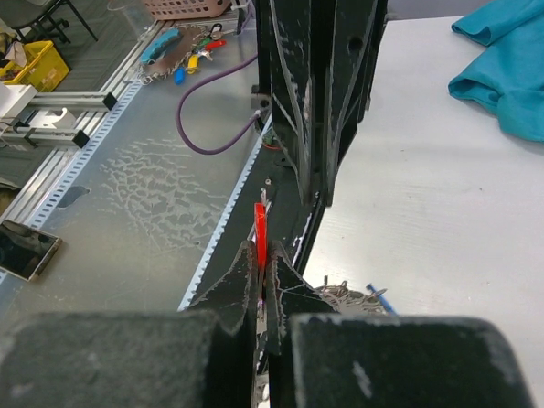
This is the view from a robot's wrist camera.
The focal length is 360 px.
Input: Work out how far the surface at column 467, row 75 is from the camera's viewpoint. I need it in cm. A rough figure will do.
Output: 48
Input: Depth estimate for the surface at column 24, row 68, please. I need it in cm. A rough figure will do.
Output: 248
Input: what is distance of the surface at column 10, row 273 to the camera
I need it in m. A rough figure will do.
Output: 0.56
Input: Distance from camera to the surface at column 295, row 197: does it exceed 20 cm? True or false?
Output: true
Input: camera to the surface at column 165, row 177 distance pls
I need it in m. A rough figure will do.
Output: 0.59
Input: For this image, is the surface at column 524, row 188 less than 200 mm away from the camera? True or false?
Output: false
